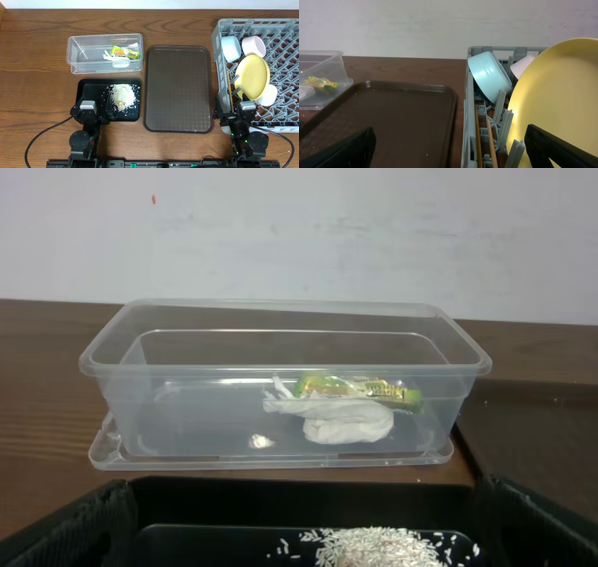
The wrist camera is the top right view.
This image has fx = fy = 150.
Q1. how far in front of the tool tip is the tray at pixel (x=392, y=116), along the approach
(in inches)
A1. Looks like 8.1 inches.

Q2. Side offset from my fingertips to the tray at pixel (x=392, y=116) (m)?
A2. It's 0.123 metres to the left.

